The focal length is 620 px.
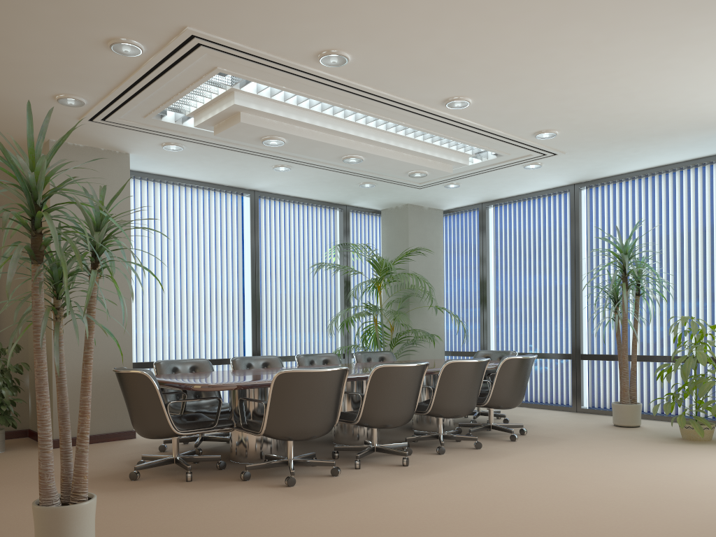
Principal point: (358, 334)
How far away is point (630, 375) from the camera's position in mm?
7057

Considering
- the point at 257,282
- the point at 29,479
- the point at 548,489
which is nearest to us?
the point at 548,489

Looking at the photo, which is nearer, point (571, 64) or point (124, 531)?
point (124, 531)

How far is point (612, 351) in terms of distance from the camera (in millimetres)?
7932

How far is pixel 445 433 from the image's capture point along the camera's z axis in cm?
588

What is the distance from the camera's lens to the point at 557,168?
292 inches

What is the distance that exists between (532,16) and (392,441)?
13.0 ft

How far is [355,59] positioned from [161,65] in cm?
138

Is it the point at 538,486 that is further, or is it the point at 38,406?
the point at 538,486

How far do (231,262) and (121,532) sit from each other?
524cm

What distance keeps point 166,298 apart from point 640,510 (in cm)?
584

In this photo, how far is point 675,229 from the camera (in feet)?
24.2

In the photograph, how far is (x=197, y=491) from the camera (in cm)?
434

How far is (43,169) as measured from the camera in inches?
96.5

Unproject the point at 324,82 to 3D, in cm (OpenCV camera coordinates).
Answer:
(-25, -193, 472)

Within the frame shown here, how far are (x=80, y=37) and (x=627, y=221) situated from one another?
6480 millimetres

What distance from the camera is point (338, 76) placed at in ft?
15.3

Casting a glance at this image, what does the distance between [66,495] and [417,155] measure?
4905mm

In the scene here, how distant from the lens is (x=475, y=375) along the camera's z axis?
5613 millimetres

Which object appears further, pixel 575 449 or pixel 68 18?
pixel 575 449

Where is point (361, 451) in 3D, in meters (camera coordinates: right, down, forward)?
(0.03, 0.97, 5.12)

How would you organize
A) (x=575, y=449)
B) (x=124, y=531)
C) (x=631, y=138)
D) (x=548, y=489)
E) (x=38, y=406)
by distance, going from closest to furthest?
1. (x=38, y=406)
2. (x=124, y=531)
3. (x=548, y=489)
4. (x=575, y=449)
5. (x=631, y=138)

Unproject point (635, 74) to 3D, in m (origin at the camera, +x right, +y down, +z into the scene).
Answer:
(2.11, -1.97, 4.68)
